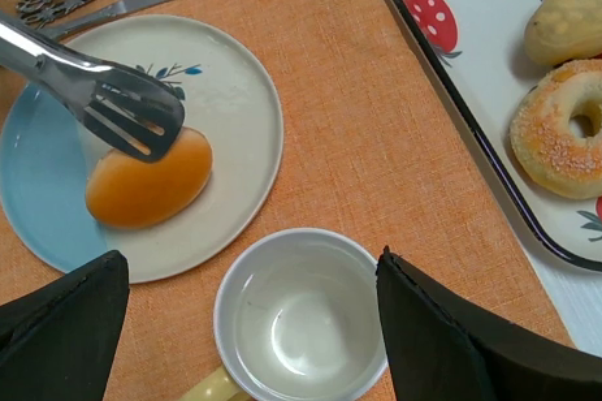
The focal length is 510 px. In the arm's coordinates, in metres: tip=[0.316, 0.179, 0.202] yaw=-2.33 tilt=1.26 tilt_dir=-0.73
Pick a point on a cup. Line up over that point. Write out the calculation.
Cup: pixel (294, 318)
Spot straight below the gripper: (284, 338)
Offset right in the picture ~ 0.007 m
Offset up in the picture ~ 0.012 m
Picture right, in the arm's axes = (cos(yaw), sin(yaw)) = (cos(-2.33), sin(-2.33)) = (-0.688, -0.725)
Picture up, in the arm's axes = (-sin(yaw), cos(yaw)) = (0.725, -0.688)
Move = offset right * picture right + offset up * picture up = 0.007 * (-0.688, -0.725) + 0.012 * (0.725, -0.688) = (0.004, -0.013) m
Target = tip + move = (0.316, 0.179) + (0.004, -0.013) = (0.320, 0.166) m
Distance to move = sqrt(0.004**2 + (-0.013)**2) = 0.014 m
Lined up before the move (within 0.02 m)? 0.014 < 0.02, so yes
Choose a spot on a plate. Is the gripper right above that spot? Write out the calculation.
Plate: pixel (46, 160)
Spot straight below the gripper: (284, 338)
Offset right in the picture ~ -0.173 m
Offset up in the picture ~ 0.125 m
Picture right, in the arm's axes = (cos(yaw), sin(yaw)) = (cos(-2.33), sin(-2.33)) = (-0.688, -0.725)
Picture up, in the arm's axes = (-sin(yaw), cos(yaw)) = (0.725, -0.688)
Move = offset right * picture right + offset up * picture up = -0.173 * (-0.688, -0.725) + 0.125 * (0.725, -0.688) = (0.210, 0.039) m
Target = tip + move = (0.316, 0.179) + (0.210, 0.039) = (0.526, 0.218) m
Distance to move = sqrt(0.210**2 + 0.039**2) = 0.214 m
Lined up (within 0.02 m)? 0.214 >= 0.02, so no
